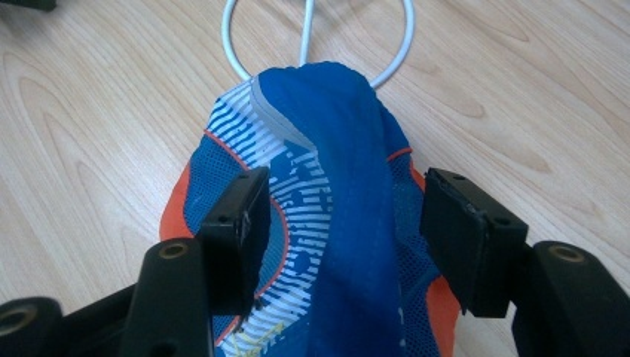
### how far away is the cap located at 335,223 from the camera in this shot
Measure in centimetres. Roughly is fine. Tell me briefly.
From the lens, the cap located at 335,223 is about 9 cm away.

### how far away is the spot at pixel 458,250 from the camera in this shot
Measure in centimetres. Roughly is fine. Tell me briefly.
From the lens, the spot at pixel 458,250 is about 8 cm away.

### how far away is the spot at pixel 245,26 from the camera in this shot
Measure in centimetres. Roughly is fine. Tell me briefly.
From the lens, the spot at pixel 245,26 is about 24 cm away.

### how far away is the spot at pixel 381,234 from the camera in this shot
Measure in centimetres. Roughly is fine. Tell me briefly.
From the lens, the spot at pixel 381,234 is about 9 cm away.

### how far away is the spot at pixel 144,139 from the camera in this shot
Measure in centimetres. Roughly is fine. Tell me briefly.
From the lens, the spot at pixel 144,139 is about 22 cm away.

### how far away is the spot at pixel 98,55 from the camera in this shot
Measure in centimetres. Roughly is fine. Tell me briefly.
From the lens, the spot at pixel 98,55 is about 24 cm away.

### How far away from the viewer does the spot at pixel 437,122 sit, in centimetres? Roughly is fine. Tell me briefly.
The camera is separated from the spot at pixel 437,122 by 21 cm.

